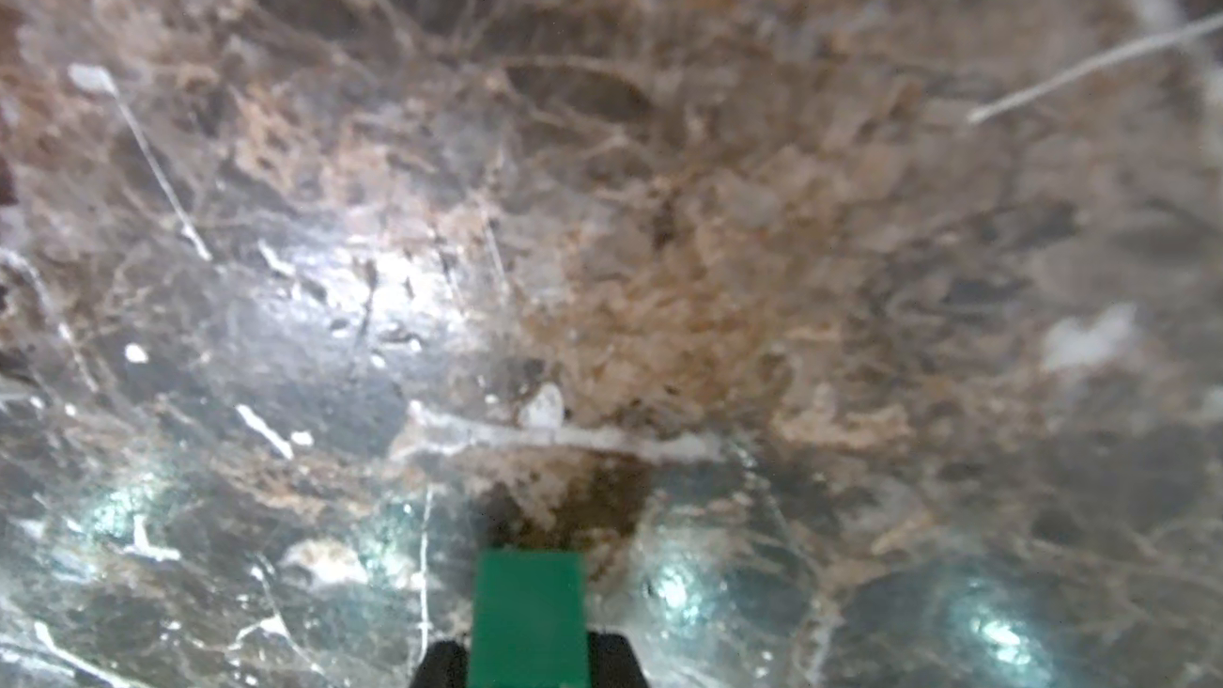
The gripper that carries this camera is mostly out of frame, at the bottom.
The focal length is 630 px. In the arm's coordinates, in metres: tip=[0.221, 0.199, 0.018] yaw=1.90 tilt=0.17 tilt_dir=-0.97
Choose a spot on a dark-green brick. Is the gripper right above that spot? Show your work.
Dark-green brick: pixel (526, 598)
Going straight down, the gripper lands at: (531, 672)
Gap right in the picture ≈ 0.000 m
Gap up in the picture ≈ 0.015 m
Picture right, in the arm's axes = (cos(yaw), sin(yaw)) = (cos(1.90), sin(1.90)) = (-0.323, 0.946)
Picture up, in the arm's axes = (-sin(yaw), cos(yaw)) = (-0.946, -0.323)
Move = gap right * picture right + gap up * picture up = 0.000 * (-0.323, 0.946) + 0.015 * (-0.946, -0.323) = (-0.014, -0.005) m
Goal = tip + move = (0.221, 0.199) + (-0.014, -0.005) = (0.207, 0.194) m
Distance to move = sqrt((-0.014)^2 + (-0.005)^2) = 0.015 m
Lined up (within 0.02 m)? 0.015 < 0.02, so yes
